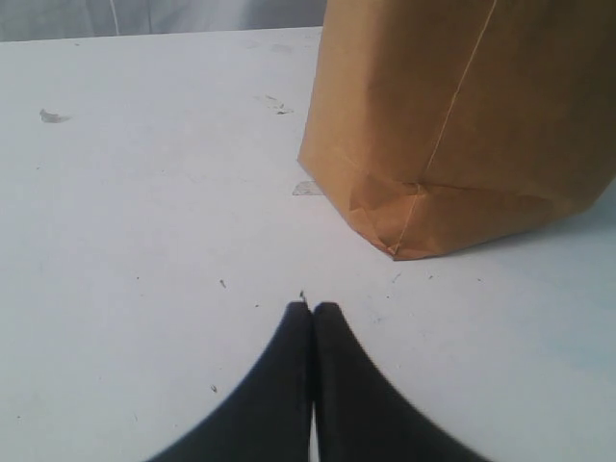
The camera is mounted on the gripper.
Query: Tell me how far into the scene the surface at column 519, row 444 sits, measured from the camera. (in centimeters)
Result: 25.0 centimeters
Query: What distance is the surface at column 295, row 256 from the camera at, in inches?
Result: 13.5 inches
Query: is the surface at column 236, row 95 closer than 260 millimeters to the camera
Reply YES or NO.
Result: NO
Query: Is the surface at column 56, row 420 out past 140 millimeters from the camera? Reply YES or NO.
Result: YES
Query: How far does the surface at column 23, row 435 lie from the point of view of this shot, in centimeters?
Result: 22.9 centimeters
